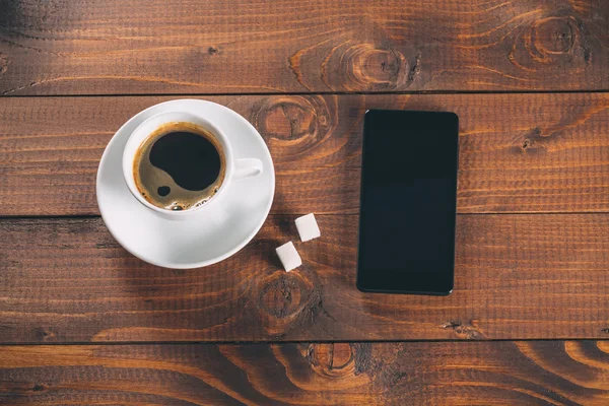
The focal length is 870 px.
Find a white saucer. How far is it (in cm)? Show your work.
Position in the image: (204, 225)
Edges: (107, 225), (273, 171)
Size in the image = √((273 − 107)² + (225 − 171)²) = 175 px
Physical size ≈ 13.2 cm
Depth = focal length × physical size ÷ size in the image = 870 × 13.2 ÷ 175 = 65.6 cm
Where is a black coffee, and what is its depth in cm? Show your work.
Position in the image: (179, 166)
Edges: (137, 187), (220, 147)
Size in the image = √((220 − 137)² + (187 − 147)²) = 92 px
Physical size ≈ 6.9 cm
Depth = focal length × physical size ÷ size in the image = 870 × 6.9 ÷ 92 = 65.2 cm
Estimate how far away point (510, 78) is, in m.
0.715
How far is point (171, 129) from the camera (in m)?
0.647
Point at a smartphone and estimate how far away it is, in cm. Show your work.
Position in the image: (408, 203)
Edges: (404, 292), (412, 112)
Size in the image = √((412 − 404)² + (292 − 112)²) = 180 px
Physical size ≈ 14.5 cm
Depth = focal length × physical size ÷ size in the image = 870 × 14.5 ÷ 180 = 70.1 cm
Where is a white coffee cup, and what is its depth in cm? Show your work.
Position in the image: (183, 117)
Edges: (124, 149), (261, 173)
Size in the image = √((261 − 124)² + (173 − 149)²) = 139 px
Physical size ≈ 10.2 cm
Depth = focal length × physical size ÷ size in the image = 870 × 10.2 ÷ 139 = 63.8 cm
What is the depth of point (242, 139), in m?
0.666
